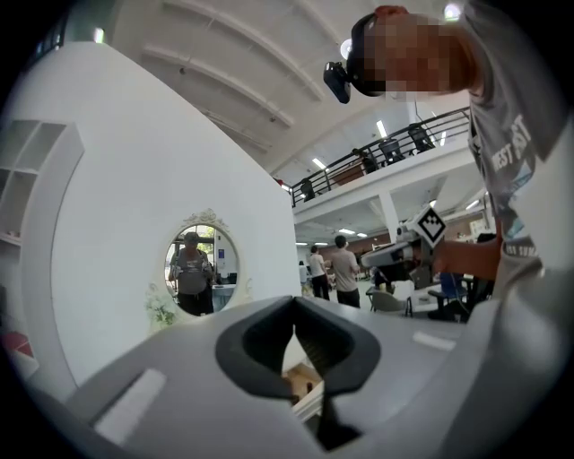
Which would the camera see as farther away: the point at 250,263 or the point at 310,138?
The point at 310,138 is the more distant one.
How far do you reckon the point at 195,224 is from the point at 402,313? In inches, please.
roughly 88.6 inches
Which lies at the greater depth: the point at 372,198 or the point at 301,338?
The point at 372,198 is further.
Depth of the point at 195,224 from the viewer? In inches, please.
It's 29.1 inches away.
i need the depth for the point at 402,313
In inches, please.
It's roughly 46.9 inches from the lens.
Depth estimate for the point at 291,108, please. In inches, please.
147.8 inches.
